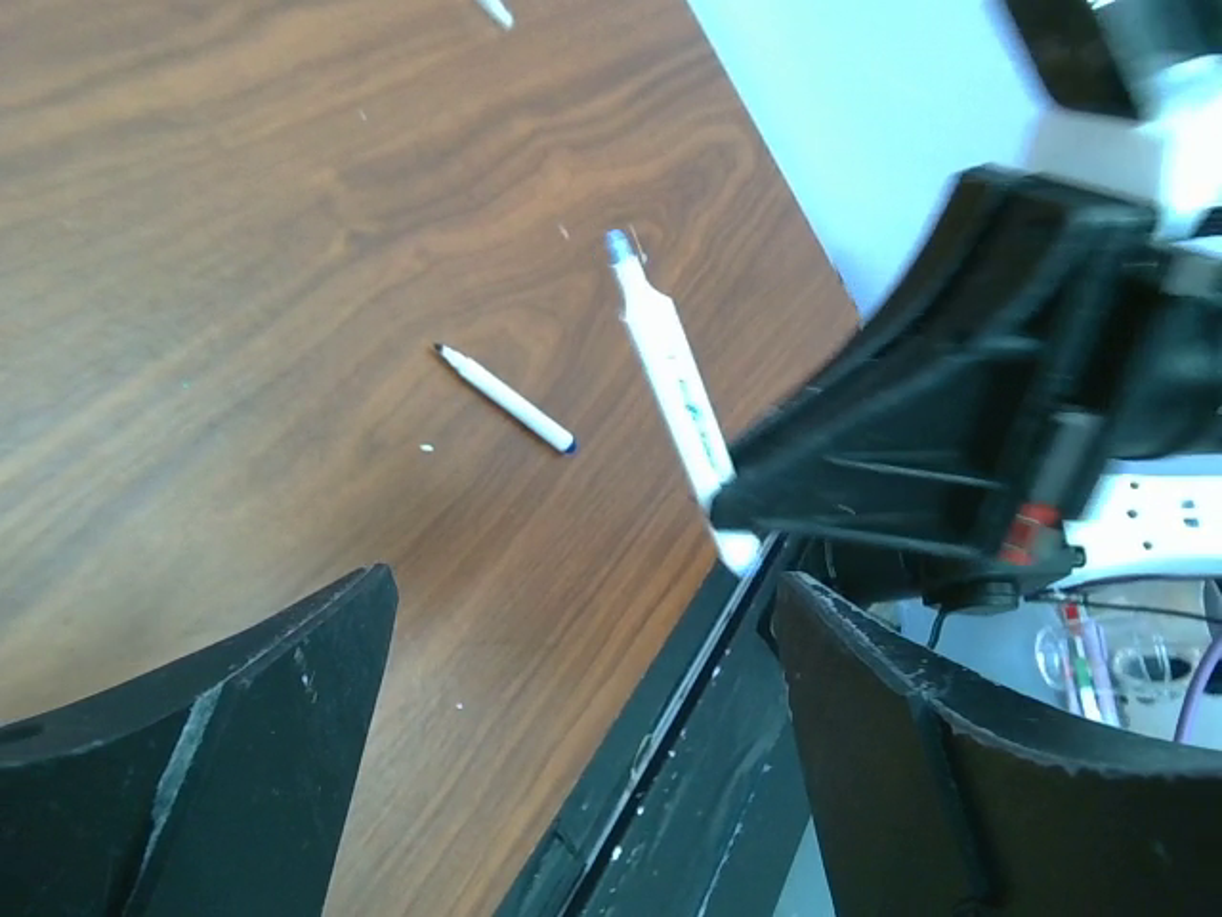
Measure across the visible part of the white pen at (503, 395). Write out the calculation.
Real size ≈ 8.7 cm
Edges: (434, 344), (575, 449)
Size in pixels = √((575 - 434)² + (449 - 344)²) = 176 px
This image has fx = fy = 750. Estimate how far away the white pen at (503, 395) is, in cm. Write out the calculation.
Depth = focal length × real size / size in pixels = 750 × 8.7 / 176 = 37.1 cm
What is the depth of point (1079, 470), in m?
0.197
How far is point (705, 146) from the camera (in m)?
0.549
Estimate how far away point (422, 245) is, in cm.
35.2
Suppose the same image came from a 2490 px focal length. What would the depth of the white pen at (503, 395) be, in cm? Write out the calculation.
Depth = focal length × real size / size in pixels = 2490 × 8.7 / 176 = 123.1 cm
